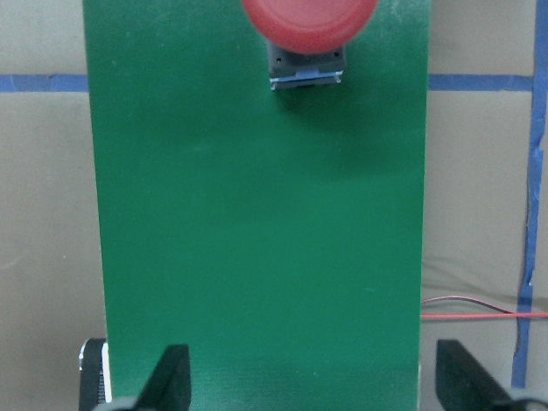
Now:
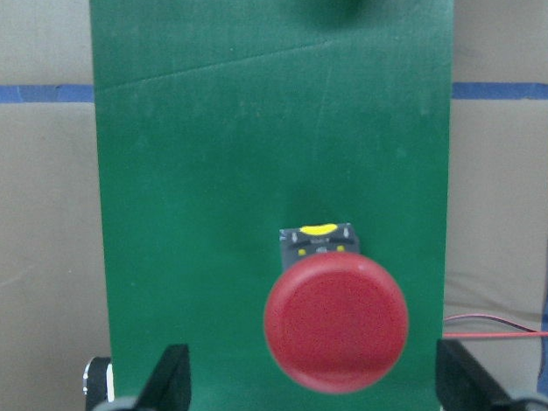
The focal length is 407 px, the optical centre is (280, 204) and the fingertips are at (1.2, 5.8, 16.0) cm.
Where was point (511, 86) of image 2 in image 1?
[490, 78]
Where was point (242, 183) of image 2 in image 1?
[233, 168]
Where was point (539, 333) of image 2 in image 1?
[515, 314]
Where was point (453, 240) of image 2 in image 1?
[433, 226]
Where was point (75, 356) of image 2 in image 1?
[71, 339]
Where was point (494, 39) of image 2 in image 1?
[473, 33]
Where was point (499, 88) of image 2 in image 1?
[478, 80]
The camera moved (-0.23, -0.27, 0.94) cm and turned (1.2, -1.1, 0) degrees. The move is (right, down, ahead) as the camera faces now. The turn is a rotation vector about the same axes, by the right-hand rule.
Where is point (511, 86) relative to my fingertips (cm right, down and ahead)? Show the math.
In image 1: (490, 78)
Lens distortion: small
With the camera's turn undone = (490, 78) rotated by (-1.2, 1.1, 0) degrees = (499, 86)
Shift in x = 499 - 511 = -12 px
Pixels from centre = 499 - 280 = 219 px
Depth = (focal length * move right - pixels from centre * move ahead) / shift = (407 * (-0.23) - 219 * 0.94) / (-12) = (-93.61 - 205.86) / (-12) = -299.47 / (-12) = 25.0 cm
Right of the camera = (x - centre x) * depth / focal length = (511 - 280) * 25.0 / 407 = 14.2 cm
Down from the camera = (y - centre y) * depth / focal length = (86 - 204) * 25.0 / 407 = -7.2 cm
Offset = (right, down, depth) - fingertips = (14.2, -7.2, 25.0) - (1.2, 5.8, 16.0) = (13.0, -13.0, 9.0) cm
Is that point where the fingertips would close? no
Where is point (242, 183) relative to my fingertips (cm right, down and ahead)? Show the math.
In image 1: (233, 168)
Lens distortion: small
With the camera's turn undone = (233, 168) rotated by (-1.2, 1.1, 0) degrees = (241, 177)
Shift in y = 177 - 183 = -6 px, too small to triangulate
Depth ≈ 17.5 cm
Right of the camera = (x - centre x) * depth / focal length = (242 - 280) * 17.5 / 407 = -1.6 cm
Down from the camera = (y - centre y) * depth / focal length = (183 - 204) * 17.5 / 407 = -0.9 cm
Offset = (right, down, depth) - fingertips = (-1.6, -0.9, 17.5) - (1.2, 5.8, 16.0) = (-2.8, -6.7, 1.5) cm
Is that point where the fingertips would close? no
